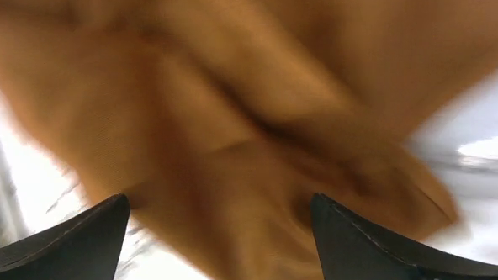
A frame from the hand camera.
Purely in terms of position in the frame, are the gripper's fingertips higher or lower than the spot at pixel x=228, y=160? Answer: lower
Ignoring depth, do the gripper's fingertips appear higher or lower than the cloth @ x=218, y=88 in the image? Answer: lower
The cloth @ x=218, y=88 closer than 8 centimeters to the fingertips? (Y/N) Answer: Y
